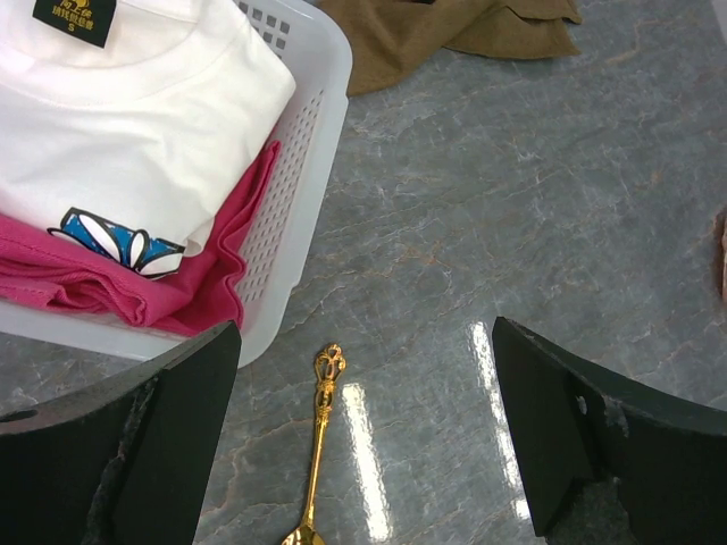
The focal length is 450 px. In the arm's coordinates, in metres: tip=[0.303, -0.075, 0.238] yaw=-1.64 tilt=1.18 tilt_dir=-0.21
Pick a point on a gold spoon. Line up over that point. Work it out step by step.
Gold spoon: pixel (329, 362)
Going straight down, the gripper lands at: (276, 371)
Offset right in the image ≈ 0.044 m
Offset up in the image ≈ 0.008 m
Image right, in the arm's axes = (cos(yaw), sin(yaw)) = (cos(-1.64), sin(-1.64)) = (-0.069, -0.998)
Image up, in the arm's axes = (-sin(yaw), cos(yaw)) = (0.998, -0.069)
Move = offset right × image right + offset up × image up = 0.044 × (-0.069, -0.998) + 0.008 × (0.998, -0.069) = (0.005, -0.044) m
Goal = tip + move = (0.303, -0.075) + (0.005, -0.044) = (0.308, -0.119) m
Length of the move = √(0.005² + (-0.044)²) = 0.044 m
Lined up before moving (within 0.02 m)? 0.044 ≥ 0.02, so no
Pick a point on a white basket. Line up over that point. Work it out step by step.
White basket: pixel (309, 42)
Going straight down, the gripper lands at: (276, 371)
Offset right in the image ≈ -0.001 m
Offset up in the image ≈ 0.233 m
Image right, in the arm's axes = (cos(yaw), sin(yaw)) = (cos(-1.64), sin(-1.64)) = (-0.069, -0.998)
Image up, in the arm's axes = (-sin(yaw), cos(yaw)) = (0.998, -0.069)
Move = offset right × image right + offset up × image up = -0.001 × (-0.069, -0.998) + 0.233 × (0.998, -0.069) = (0.233, -0.015) m
Goal = tip + move = (0.303, -0.075) + (0.233, -0.015) = (0.536, -0.090) m
Length of the move = √(0.233² + (-0.015)²) = 0.233 m
Lined up before moving (within 0.02 m)? 0.233 ≥ 0.02, so no
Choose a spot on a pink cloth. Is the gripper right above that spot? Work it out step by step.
Pink cloth: pixel (49, 273)
Going straight down, the gripper lands at: (276, 371)
Offset right in the image ≈ -0.138 m
Offset up in the image ≈ 0.046 m
Image right, in the arm's axes = (cos(yaw), sin(yaw)) = (cos(-1.64), sin(-1.64)) = (-0.069, -0.998)
Image up, in the arm's axes = (-sin(yaw), cos(yaw)) = (0.998, -0.069)
Move = offset right × image right + offset up × image up = -0.138 × (-0.069, -0.998) + 0.046 × (0.998, -0.069) = (0.055, 0.135) m
Goal = tip + move = (0.303, -0.075) + (0.055, 0.135) = (0.358, 0.060) m
Length of the move = √(0.055² + 0.135²) = 0.146 m
Lined up (within 0.02 m)? 0.146 ≥ 0.02, so no
